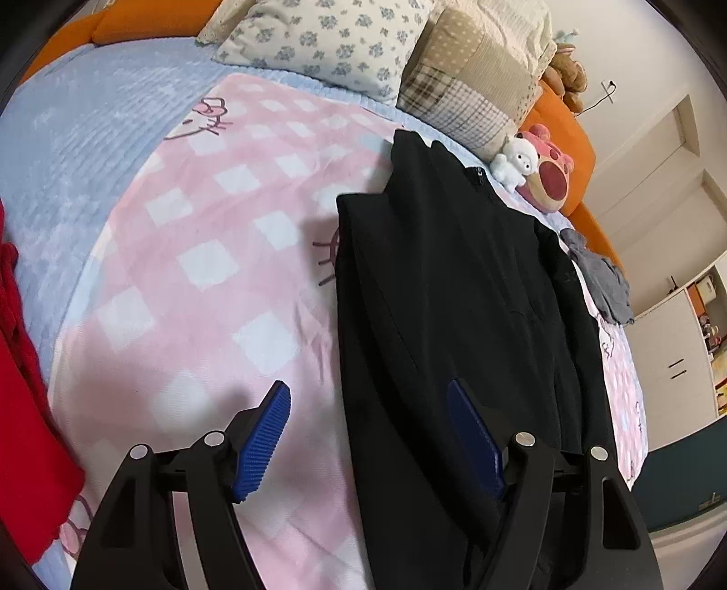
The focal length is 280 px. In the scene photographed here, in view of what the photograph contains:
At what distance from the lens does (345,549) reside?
0.119 metres

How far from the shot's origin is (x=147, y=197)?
6.02 inches

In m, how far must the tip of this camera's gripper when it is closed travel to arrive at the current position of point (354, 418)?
0.037

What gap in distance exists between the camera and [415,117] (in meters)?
0.567

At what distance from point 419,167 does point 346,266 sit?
0.178 meters

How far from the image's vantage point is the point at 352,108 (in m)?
0.382

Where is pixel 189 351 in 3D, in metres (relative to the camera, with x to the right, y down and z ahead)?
(-0.098, 0.021, 0.132)

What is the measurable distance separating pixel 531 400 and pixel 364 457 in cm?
17.2

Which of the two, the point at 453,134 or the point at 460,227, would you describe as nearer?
the point at 460,227

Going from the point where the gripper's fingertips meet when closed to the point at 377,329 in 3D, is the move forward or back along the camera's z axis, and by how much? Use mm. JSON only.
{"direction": "forward", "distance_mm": 41}

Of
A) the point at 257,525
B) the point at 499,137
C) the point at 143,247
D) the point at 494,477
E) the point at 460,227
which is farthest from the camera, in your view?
the point at 499,137

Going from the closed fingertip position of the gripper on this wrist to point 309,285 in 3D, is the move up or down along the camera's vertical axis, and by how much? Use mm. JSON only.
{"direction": "up", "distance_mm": 54}

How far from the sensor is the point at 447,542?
0.426 ft

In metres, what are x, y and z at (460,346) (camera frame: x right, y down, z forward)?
(0.071, 0.024, 0.203)

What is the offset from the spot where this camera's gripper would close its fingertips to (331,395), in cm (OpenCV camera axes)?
(-2.1, 1.5, 3.3)

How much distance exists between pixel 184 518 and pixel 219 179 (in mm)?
242

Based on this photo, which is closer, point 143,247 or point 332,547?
point 332,547

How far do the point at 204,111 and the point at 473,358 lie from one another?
38.6 centimetres

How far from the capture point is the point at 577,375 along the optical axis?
0.297 metres

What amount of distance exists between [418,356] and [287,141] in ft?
0.865

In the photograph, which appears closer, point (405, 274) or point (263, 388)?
point (263, 388)

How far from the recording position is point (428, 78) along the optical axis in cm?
47.0

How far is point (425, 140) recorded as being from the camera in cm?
48.0

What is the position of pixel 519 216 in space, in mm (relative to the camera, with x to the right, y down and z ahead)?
(273, -174, 426)

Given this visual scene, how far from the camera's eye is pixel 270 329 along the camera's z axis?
163 millimetres

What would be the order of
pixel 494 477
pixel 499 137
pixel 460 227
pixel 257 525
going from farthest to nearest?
pixel 499 137 → pixel 460 227 → pixel 257 525 → pixel 494 477

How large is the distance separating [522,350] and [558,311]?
0.171 meters
